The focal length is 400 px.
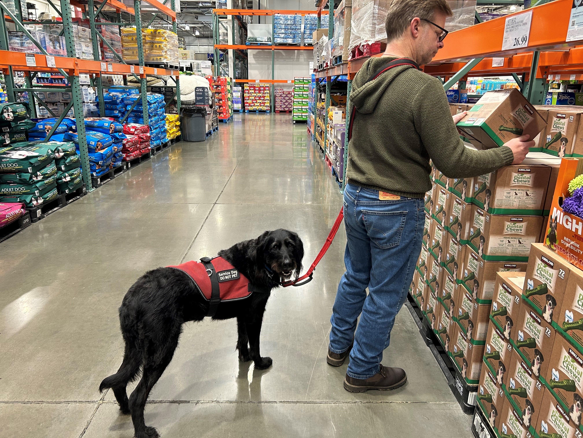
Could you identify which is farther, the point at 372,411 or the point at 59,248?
the point at 59,248

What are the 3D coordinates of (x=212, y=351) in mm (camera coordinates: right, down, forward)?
(-505, 848, 2547)

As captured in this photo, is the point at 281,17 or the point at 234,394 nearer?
the point at 234,394

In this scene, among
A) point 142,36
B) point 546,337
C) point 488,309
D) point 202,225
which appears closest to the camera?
point 546,337

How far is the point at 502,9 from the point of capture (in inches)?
200

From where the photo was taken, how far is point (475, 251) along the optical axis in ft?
6.43

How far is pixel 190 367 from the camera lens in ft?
7.81

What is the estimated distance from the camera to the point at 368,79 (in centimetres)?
171

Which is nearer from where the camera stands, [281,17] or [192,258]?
[192,258]

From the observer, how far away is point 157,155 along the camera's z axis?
9180mm

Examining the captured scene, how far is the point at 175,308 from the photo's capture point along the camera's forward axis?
1.85m

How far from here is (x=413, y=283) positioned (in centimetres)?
300

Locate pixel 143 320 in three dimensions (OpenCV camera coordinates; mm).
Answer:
(-663, 454, 1773)

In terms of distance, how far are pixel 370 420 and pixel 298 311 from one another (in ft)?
3.69

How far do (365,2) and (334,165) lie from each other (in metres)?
3.30

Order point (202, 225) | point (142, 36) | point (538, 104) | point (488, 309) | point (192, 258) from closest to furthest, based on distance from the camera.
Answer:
point (488, 309)
point (538, 104)
point (192, 258)
point (202, 225)
point (142, 36)

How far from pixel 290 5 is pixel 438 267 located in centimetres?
2130

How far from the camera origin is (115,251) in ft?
13.0

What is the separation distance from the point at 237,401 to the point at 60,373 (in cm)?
108

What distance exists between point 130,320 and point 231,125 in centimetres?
1445

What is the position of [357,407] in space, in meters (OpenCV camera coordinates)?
(0.35, 0.99, 2.08)

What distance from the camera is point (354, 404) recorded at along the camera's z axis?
210cm

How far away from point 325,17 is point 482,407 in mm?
12447
